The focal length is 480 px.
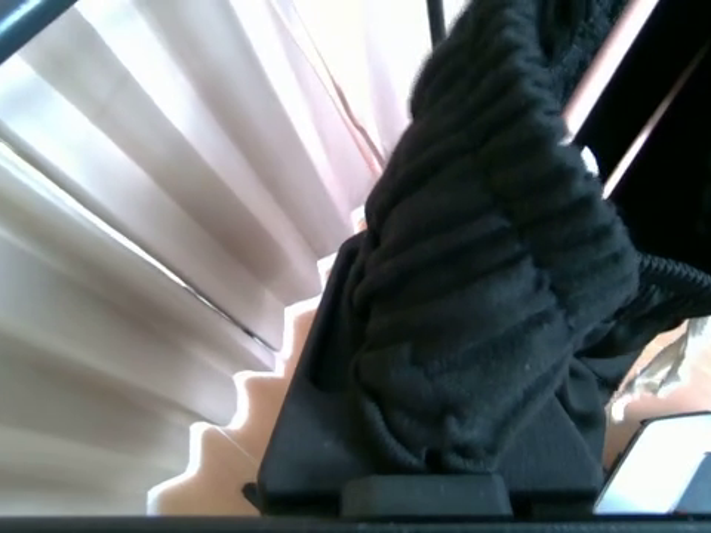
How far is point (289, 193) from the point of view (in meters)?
1.289

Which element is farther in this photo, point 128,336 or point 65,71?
point 128,336

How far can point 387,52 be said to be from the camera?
1295mm

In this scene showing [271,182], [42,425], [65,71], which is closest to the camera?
[65,71]

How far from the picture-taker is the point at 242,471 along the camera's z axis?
1.328 m

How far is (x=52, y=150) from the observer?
0.719 metres

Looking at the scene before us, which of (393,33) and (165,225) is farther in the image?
(393,33)

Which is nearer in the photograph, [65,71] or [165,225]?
[65,71]

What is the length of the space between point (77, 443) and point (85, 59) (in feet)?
2.597

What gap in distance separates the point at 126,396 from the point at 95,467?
0.655 feet

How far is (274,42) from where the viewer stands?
3.360ft

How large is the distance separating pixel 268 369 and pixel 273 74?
830mm

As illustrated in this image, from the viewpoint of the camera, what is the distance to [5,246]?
0.762m

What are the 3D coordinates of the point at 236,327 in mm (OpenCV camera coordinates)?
(-306, 158, 1241)

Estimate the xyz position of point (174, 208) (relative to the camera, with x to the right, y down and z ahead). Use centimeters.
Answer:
(-37.8, -12.1, 100.9)

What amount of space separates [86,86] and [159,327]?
0.529 metres

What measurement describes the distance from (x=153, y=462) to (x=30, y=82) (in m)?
0.976

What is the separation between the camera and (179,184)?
3.224ft

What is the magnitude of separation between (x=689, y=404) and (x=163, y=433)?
1.317m

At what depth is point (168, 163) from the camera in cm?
93.0

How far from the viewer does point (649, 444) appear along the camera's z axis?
0.912m

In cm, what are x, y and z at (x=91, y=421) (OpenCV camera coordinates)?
(-57.4, 33.6, 104.9)

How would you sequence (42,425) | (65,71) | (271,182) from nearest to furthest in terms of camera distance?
(65,71) → (42,425) → (271,182)
